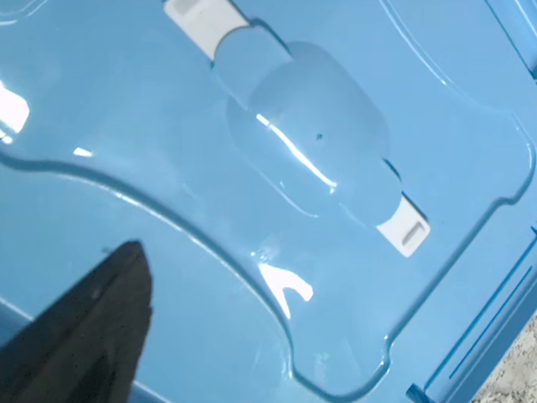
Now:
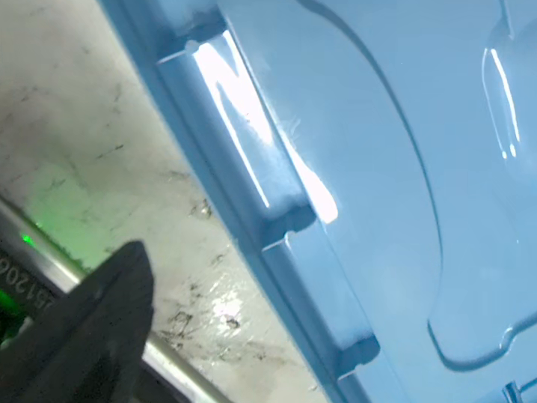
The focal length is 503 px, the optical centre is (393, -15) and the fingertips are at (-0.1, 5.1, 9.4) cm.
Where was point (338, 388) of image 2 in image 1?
out of view
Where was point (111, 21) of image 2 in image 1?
out of view
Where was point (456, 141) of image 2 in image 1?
[243, 212]
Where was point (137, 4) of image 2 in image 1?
out of view
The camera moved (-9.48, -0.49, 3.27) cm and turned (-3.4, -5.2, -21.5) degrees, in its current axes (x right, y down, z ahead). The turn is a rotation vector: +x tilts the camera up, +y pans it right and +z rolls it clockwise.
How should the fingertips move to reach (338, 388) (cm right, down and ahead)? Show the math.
In image 1: out of view, so can't triangulate
Depth by eye ≈ 20.5 cm
Right of the camera ≈ -2.3 cm
Down from the camera ≈ 15.4 cm
Offset = (right, down, depth) - fingertips = (-2.3, 15.4, 20.5) - (-0.1, 5.1, 9.4) = (-2.2, 10.3, 11.1) cm
Between the fingers? no
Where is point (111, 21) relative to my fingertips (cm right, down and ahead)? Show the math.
In image 1: out of view, so can't triangulate
Depth by eye ≈ 13.1 cm
Right of the camera = (x - centre x) * depth / focal length = (111 - 393) * 13.1 / 503 = -7.3 cm
Down from the camera = (y - centre y) * depth / focal length = (21 - (-15)) * 13.1 / 503 = 0.9 cm
Offset = (right, down, depth) - fingertips = (-7.3, 0.9, 13.1) - (-0.1, 5.1, 9.4) = (-7.2, -4.2, 3.7) cm
Between the fingers? no
